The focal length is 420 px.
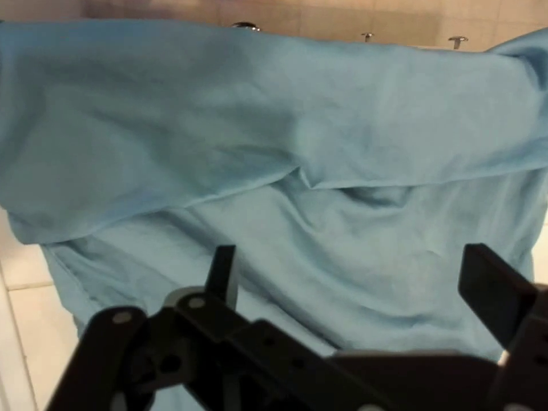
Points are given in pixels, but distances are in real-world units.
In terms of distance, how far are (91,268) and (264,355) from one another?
20.8 centimetres

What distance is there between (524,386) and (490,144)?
0.284 meters

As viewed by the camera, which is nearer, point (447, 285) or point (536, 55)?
point (536, 55)

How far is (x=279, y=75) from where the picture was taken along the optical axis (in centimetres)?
25.3

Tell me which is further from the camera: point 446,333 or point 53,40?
point 446,333

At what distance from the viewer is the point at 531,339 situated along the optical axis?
9.2 cm

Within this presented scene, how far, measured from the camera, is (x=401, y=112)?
28.6cm

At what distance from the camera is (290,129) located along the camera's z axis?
273 millimetres

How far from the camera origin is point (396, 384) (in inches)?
3.42

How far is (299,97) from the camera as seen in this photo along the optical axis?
26.4 centimetres

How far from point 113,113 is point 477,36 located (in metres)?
1.394

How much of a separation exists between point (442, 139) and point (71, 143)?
0.244m

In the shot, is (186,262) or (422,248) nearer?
(186,262)

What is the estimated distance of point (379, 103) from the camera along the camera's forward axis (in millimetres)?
278

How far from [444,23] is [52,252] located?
1.343m

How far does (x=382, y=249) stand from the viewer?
33.1cm

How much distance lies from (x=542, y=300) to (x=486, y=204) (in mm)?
272

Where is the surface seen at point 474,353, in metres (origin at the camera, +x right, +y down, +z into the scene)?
(0.207, 0.153, 0.433)

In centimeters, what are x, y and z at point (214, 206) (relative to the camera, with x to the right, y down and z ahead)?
(-3.7, 0.1, 26.1)

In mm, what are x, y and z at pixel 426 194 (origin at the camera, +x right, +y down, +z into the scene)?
(118, -9, 327)

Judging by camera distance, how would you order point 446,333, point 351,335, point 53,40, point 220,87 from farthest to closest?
1. point 446,333
2. point 351,335
3. point 220,87
4. point 53,40

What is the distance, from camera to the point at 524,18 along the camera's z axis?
4.404 ft

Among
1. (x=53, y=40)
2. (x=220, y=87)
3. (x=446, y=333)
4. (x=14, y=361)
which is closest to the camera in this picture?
(x=53, y=40)
